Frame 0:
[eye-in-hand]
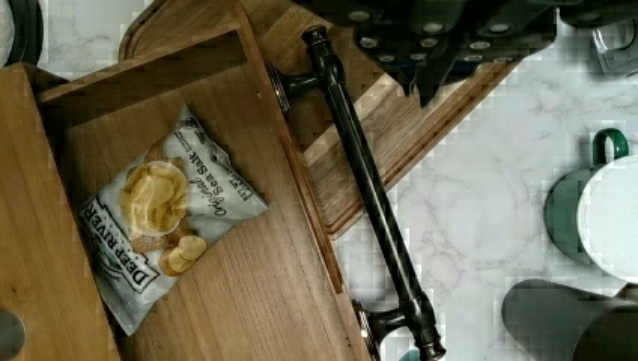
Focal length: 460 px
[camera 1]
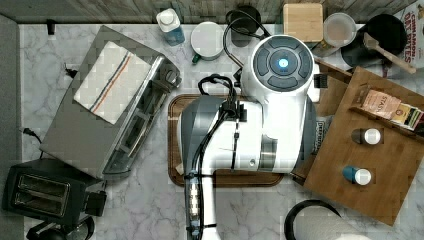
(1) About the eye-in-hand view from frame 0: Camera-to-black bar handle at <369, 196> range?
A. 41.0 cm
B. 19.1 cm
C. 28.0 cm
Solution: A.
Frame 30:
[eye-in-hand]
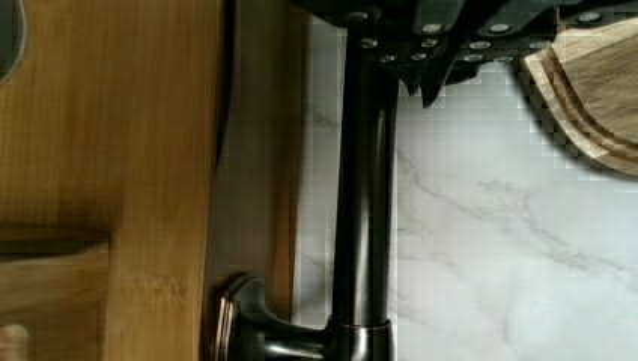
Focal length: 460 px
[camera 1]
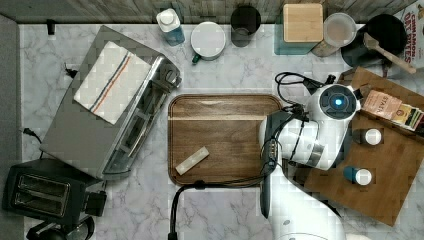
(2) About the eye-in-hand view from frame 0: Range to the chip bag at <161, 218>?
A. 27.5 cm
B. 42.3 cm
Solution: B.
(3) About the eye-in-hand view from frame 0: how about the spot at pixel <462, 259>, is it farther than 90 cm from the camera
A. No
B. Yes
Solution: A.
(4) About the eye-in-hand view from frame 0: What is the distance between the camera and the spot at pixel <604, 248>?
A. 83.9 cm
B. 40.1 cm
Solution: B.
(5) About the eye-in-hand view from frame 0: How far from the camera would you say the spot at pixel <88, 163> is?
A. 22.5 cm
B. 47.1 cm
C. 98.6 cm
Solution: B.
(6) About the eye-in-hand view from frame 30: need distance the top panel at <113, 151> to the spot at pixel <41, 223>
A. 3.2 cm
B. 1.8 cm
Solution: A.
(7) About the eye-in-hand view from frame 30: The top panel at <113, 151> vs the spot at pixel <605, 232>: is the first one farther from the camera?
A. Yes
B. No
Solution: B.
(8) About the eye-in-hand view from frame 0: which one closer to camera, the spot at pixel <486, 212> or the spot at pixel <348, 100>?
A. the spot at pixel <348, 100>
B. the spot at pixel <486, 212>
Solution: A.
